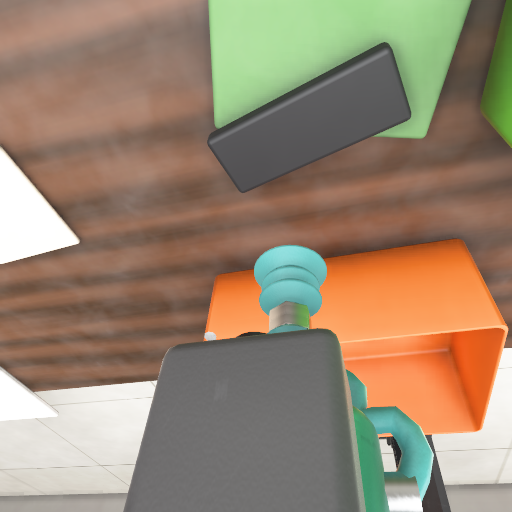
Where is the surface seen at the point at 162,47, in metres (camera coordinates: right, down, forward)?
(-0.062, -0.139, 0.262)

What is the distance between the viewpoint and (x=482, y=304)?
298mm

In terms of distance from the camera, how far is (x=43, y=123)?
0.995 ft

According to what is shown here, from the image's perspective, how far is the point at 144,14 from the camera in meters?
0.249

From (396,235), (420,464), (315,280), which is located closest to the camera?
(420,464)

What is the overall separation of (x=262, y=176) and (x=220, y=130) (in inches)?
1.72

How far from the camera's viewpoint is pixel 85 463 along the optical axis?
190.3cm

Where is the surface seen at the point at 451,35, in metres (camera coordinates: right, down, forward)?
(0.115, -0.130, 0.232)

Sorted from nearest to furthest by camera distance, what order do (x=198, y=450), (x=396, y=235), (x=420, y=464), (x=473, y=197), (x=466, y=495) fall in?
(x=198, y=450) < (x=420, y=464) < (x=473, y=197) < (x=396, y=235) < (x=466, y=495)

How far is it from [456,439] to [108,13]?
1.737m

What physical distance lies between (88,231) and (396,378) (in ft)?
1.224

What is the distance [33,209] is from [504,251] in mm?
432

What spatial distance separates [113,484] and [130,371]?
1965 millimetres

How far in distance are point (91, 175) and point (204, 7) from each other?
0.537 feet

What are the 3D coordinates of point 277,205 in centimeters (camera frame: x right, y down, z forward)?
(1.9, -4.4, 34.3)

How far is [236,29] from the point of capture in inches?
9.28

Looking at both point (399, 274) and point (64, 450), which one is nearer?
point (399, 274)

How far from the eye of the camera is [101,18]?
25.2 cm

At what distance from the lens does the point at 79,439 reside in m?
1.704

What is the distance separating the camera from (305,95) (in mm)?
246

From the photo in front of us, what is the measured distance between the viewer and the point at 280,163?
279 mm

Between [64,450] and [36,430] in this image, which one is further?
[64,450]
